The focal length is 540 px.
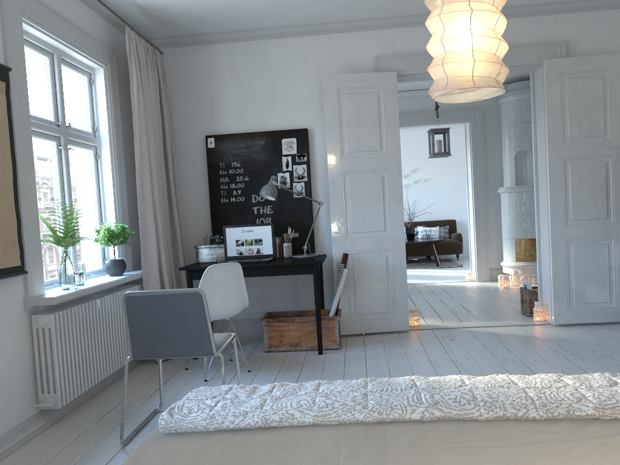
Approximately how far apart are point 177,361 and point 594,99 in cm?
418

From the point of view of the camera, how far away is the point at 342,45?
4872mm

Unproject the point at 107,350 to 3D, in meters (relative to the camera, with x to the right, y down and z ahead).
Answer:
(-1.38, 0.73, 3.65)

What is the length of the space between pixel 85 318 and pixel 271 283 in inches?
77.6

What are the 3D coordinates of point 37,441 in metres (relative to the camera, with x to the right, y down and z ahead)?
(-1.46, 1.07, 2.88)

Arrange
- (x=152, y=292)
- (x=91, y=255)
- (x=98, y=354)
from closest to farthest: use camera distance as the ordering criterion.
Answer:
(x=152, y=292) < (x=98, y=354) < (x=91, y=255)

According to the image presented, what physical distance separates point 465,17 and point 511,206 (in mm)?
5597

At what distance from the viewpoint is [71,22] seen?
3644 millimetres

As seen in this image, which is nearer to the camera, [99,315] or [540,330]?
[99,315]

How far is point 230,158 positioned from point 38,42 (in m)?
1.90

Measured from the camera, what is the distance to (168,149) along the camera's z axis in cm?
474

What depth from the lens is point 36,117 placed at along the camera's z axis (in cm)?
339

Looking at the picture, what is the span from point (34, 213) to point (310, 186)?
7.97 feet

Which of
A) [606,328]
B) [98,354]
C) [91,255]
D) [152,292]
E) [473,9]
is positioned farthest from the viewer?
[606,328]

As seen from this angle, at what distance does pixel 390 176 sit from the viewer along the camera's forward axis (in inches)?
189

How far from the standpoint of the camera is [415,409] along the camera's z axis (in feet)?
4.65

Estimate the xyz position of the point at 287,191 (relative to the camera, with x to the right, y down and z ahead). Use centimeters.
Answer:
(-21, -47, 493)

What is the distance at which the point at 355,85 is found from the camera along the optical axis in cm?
475

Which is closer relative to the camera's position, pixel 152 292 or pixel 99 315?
pixel 152 292

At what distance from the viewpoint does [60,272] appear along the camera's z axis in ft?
10.8

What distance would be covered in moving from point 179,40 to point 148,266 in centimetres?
213

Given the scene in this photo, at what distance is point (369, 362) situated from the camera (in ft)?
13.1

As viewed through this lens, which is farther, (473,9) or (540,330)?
(540,330)
